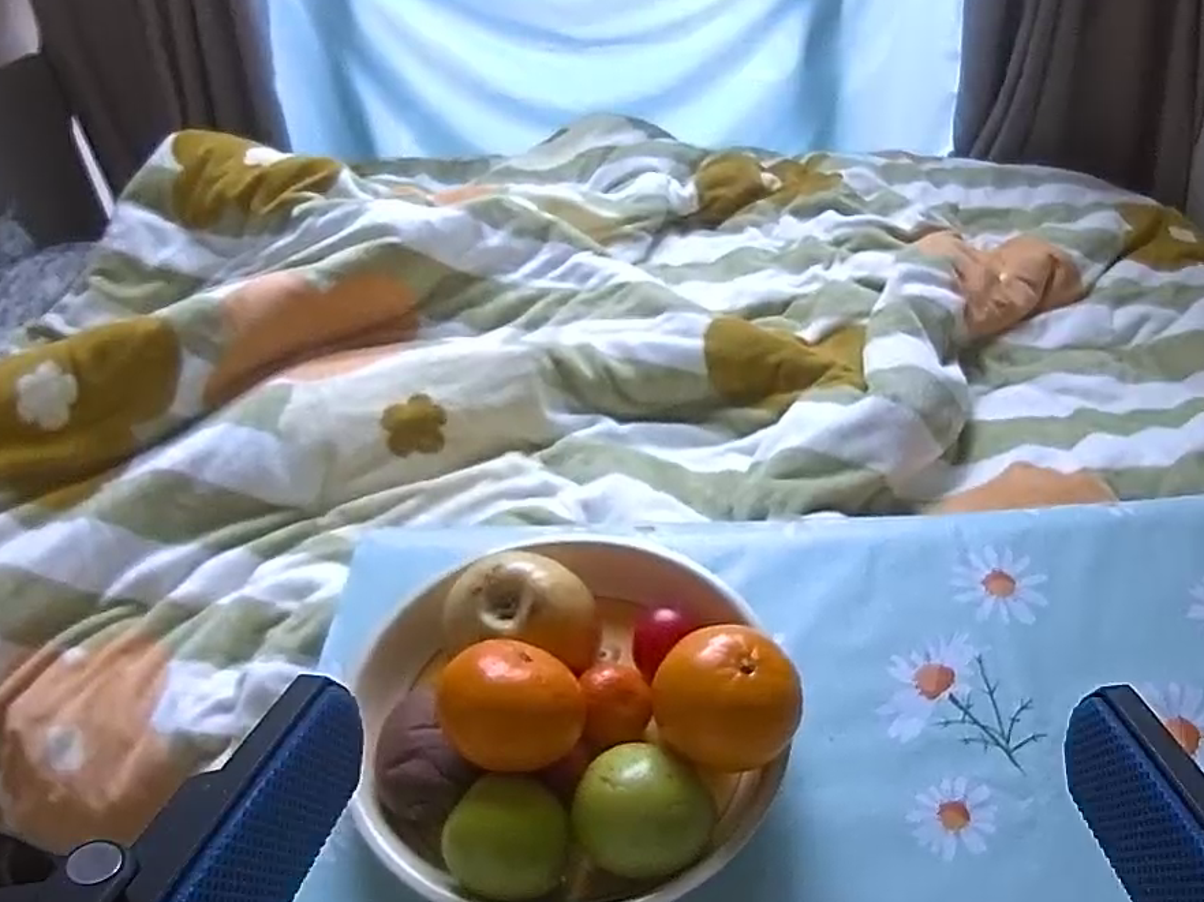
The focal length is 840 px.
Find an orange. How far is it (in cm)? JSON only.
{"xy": [726, 685], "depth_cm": 30.5}
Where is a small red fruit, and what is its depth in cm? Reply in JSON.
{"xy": [651, 624], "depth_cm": 38.4}
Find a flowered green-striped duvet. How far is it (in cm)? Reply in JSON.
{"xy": [67, 575], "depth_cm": 61.8}
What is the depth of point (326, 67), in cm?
138.8
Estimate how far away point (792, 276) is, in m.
1.039
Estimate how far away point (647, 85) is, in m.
1.479
